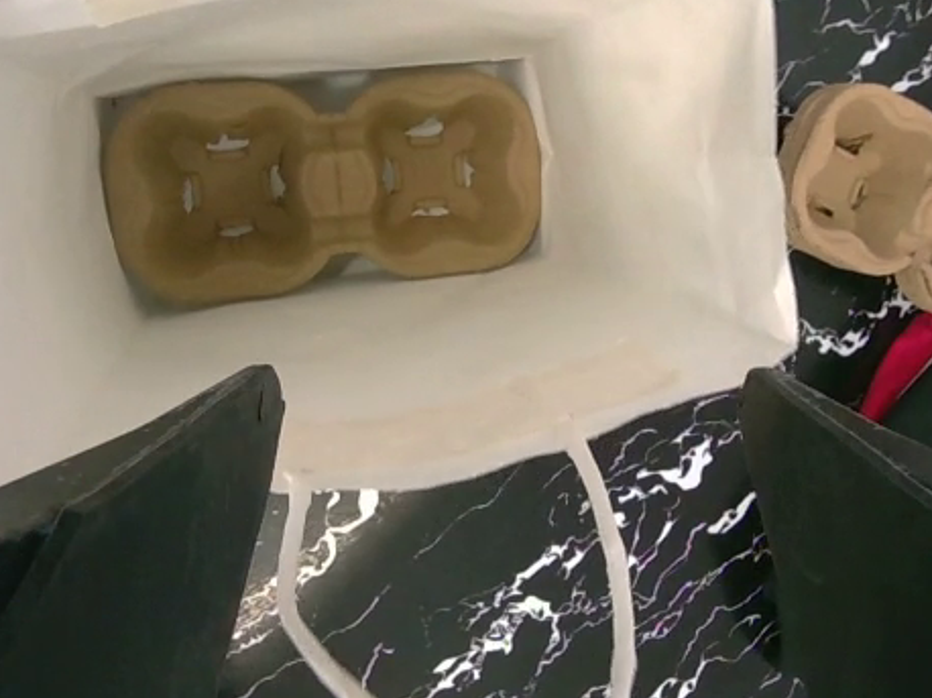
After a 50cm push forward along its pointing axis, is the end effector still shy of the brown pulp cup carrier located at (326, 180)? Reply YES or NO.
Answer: NO
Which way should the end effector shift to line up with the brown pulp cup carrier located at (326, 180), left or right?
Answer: Left, judging by the image.
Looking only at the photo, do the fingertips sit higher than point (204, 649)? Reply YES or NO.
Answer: YES.
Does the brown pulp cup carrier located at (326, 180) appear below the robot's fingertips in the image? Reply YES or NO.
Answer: NO.
